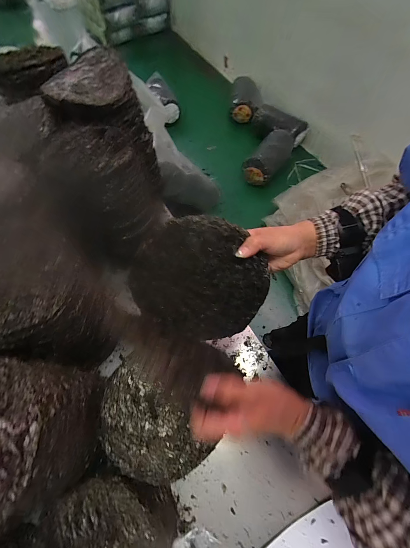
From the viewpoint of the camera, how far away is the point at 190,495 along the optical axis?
1.749 feet

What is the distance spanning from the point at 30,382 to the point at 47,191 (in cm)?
38.1

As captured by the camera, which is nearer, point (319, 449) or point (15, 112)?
point (319, 449)

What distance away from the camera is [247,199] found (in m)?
1.733

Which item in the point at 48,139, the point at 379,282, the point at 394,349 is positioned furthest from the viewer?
the point at 48,139

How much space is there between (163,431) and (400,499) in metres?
0.309

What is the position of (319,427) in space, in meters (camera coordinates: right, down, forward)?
(0.125, 0.168, 0.276)

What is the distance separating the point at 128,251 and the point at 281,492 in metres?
0.668

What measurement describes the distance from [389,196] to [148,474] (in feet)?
1.789

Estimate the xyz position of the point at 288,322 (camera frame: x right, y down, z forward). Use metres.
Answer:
(0.437, 0.255, 1.332)

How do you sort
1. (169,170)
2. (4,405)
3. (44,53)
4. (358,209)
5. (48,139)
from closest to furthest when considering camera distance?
(4,405) → (358,209) → (48,139) → (44,53) → (169,170)

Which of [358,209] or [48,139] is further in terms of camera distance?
[48,139]

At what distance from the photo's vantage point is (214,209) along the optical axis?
5.546ft

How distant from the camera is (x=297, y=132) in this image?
1.780 m

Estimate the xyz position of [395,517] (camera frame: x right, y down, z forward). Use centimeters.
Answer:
(17.1, 21.8, 22.8)

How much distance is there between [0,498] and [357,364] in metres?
0.399

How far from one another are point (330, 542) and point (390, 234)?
0.607 meters

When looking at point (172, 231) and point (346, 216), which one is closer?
point (172, 231)

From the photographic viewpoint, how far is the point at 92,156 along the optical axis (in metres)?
0.524

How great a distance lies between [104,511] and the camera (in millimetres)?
394

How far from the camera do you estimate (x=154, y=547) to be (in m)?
0.376

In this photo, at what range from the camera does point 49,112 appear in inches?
22.68

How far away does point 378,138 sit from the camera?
1358 mm
